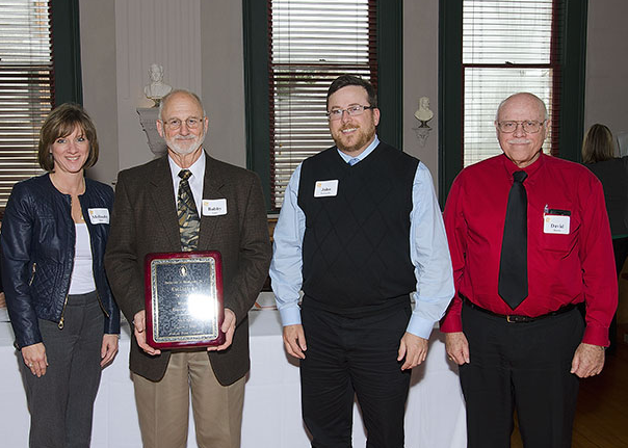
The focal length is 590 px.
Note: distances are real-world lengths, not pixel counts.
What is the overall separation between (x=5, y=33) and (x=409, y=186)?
486cm

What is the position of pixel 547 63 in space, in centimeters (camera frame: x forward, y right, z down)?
(616, 243, -167)

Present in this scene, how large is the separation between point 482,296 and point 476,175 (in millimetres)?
438

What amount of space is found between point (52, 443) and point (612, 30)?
643cm

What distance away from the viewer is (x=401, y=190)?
198 centimetres

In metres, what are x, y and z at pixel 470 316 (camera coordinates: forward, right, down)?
(2.06, 0.55, 0.32)

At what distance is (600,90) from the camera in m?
6.22

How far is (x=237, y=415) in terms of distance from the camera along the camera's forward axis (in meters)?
2.02

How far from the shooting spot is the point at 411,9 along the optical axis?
229 inches

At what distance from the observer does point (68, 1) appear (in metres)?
5.31

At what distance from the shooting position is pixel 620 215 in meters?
4.35

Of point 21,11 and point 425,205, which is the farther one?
point 21,11

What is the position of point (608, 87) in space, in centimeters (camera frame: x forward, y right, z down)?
(622, 310, -143)

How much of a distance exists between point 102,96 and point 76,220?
369 cm

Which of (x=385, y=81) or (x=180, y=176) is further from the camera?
(x=385, y=81)

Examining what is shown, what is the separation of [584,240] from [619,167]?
106 inches

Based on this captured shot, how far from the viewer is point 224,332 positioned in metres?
1.88

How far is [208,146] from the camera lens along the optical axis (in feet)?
18.1

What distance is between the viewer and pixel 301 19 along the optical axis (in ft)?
18.6

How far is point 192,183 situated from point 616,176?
136 inches

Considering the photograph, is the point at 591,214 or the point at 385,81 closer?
the point at 591,214
